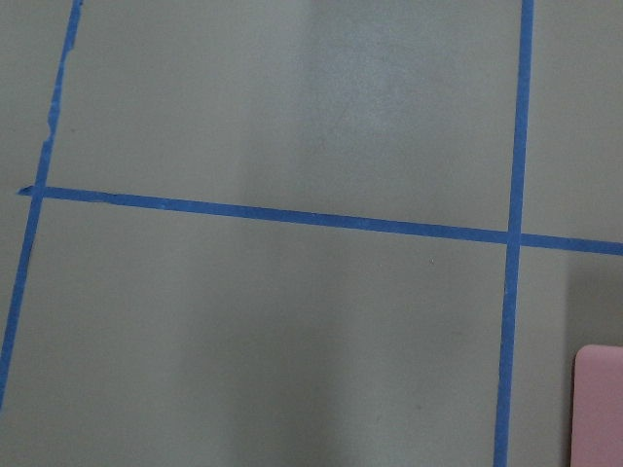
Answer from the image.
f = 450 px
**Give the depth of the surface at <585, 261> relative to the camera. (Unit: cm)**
35.3

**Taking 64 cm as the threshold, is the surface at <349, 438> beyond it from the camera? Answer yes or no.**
No.

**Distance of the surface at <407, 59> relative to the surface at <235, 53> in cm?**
15.0

